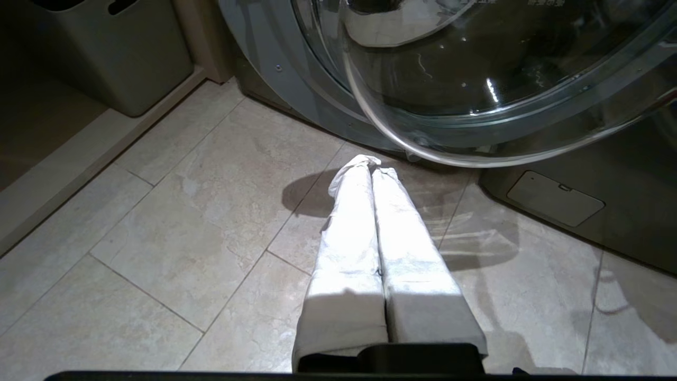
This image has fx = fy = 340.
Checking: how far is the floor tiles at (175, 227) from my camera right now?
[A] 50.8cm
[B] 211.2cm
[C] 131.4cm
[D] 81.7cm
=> D
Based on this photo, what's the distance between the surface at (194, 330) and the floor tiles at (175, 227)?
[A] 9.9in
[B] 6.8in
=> A
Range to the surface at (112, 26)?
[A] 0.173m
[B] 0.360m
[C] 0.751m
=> C
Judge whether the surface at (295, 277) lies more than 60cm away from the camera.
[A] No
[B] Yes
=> B
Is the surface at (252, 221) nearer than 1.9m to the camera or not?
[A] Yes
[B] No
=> A
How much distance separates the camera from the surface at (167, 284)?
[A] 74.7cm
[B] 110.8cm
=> A
